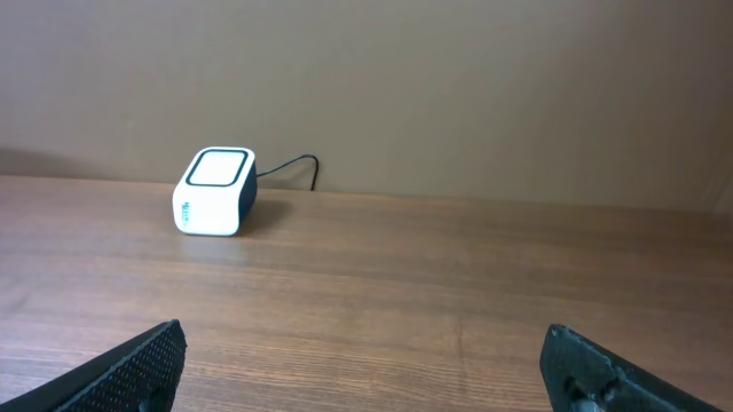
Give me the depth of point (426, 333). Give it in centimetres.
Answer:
34.7 cm.
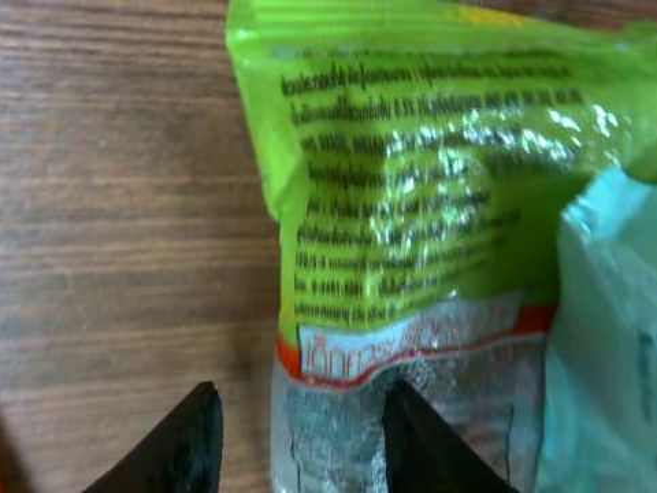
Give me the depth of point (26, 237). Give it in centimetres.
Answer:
8.2 cm.
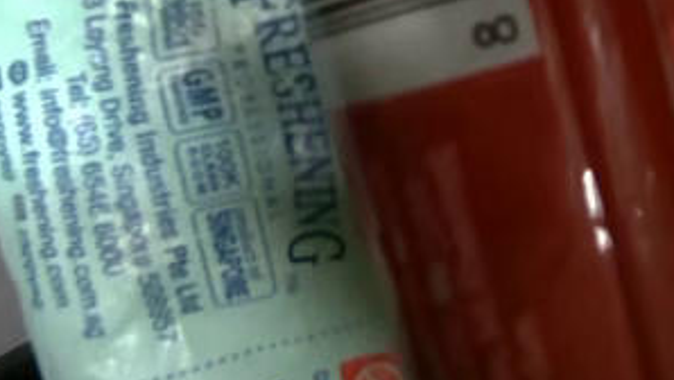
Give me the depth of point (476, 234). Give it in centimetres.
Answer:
5.2 cm.
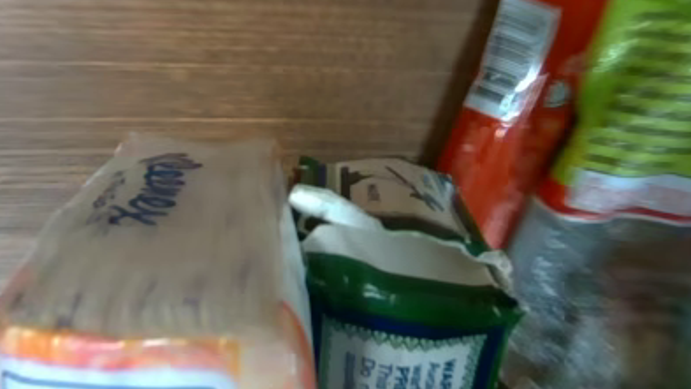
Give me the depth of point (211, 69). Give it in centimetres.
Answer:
14.9 cm.
